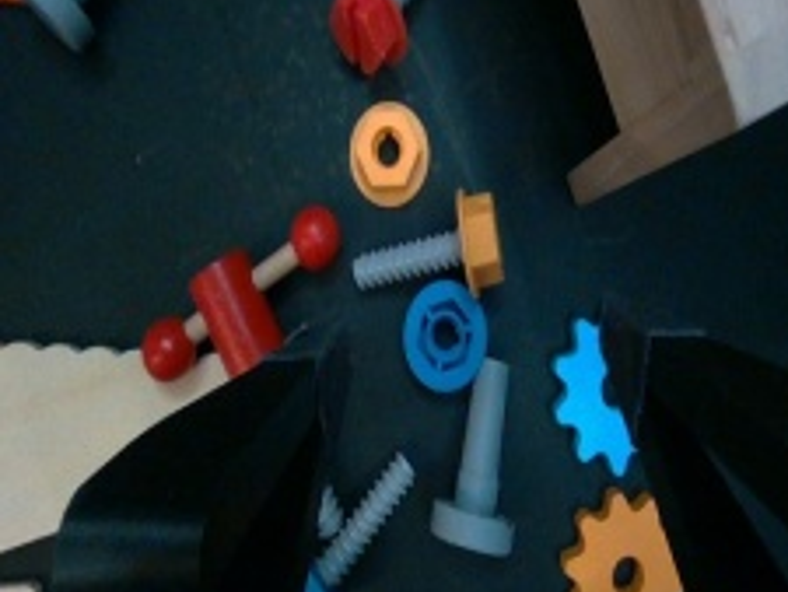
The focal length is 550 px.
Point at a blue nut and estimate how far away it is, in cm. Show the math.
Pixel: (443, 338)
Edge pixels: (404, 338), (488, 338)
Apparent size = 488 - 404 = 84 px
Actual size ≈ 3.5 cm
Depth = focal length * actual size / apparent size = 550 * 3.5 / 84 = 22.9 cm
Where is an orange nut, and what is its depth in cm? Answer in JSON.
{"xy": [390, 155], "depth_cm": 24.1}
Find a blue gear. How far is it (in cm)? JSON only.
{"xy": [586, 397], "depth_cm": 23.3}
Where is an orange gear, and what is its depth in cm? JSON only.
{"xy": [625, 572], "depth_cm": 24.0}
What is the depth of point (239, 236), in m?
0.24
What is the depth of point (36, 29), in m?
0.24
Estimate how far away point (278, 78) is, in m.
0.24
